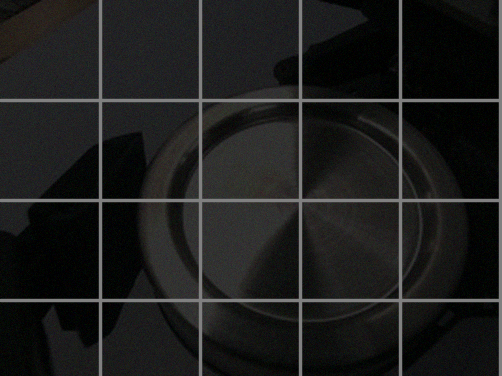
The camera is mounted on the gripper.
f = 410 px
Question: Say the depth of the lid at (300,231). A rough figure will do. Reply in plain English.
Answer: Looking through the camera, the lid at (300,231) is about 83 millimeters away.

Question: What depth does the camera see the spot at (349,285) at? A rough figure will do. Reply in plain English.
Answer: Seen from the camera, the spot at (349,285) lies at a depth of 76 millimeters.

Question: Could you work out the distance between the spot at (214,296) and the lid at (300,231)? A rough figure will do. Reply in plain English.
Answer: Measured in 3D, the distance from the spot at (214,296) to the lid at (300,231) is 22 millimeters.

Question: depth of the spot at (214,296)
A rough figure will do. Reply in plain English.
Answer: The camera sees the spot at (214,296) at a depth of 73 millimeters.

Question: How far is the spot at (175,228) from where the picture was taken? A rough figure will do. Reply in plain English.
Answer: The distance from the camera to the spot at (175,228) comes out to 82 millimeters.

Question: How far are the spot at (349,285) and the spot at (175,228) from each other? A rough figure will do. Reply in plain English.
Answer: Measured point to point, the spot at (349,285) and the spot at (175,228) are 36 millimeters apart.

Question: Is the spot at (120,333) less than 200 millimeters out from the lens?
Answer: No.

